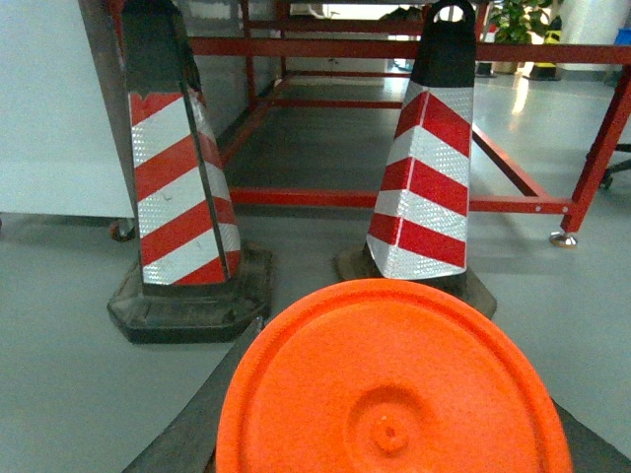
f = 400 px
Length of the straight line joining the spot at pixel x=501, y=386 and the spot at pixel x=542, y=208? I need it in meters. Measured in 3D, the distance from the spot at pixel x=501, y=386 to the spot at pixel x=542, y=208 is 1.322 m.
In terms of distance to the camera, which is greater: the spot at pixel x=501, y=386 or the spot at pixel x=157, y=155? Out of the spot at pixel x=501, y=386 and the spot at pixel x=157, y=155, the one further from the camera is the spot at pixel x=157, y=155.
So how far is the spot at pixel x=141, y=62 from the spot at pixel x=413, y=409? I need it in meters. A straight line from the spot at pixel x=141, y=62 to the spot at pixel x=413, y=409 would be 0.805 m long.
How far from the camera would you say the spot at pixel x=274, y=279 is? I need it in meters. The spot at pixel x=274, y=279 is at a depth of 1.099 m.
What's the range from the camera to the spot at pixel x=542, y=208? I need it in meters. Looking through the camera, the spot at pixel x=542, y=208 is about 1.202 m away.
How far does the spot at pixel x=157, y=155 sit from the spot at pixel x=274, y=279? I need it in meters. Taking depth into account, the spot at pixel x=274, y=279 and the spot at pixel x=157, y=155 are 0.465 m apart.
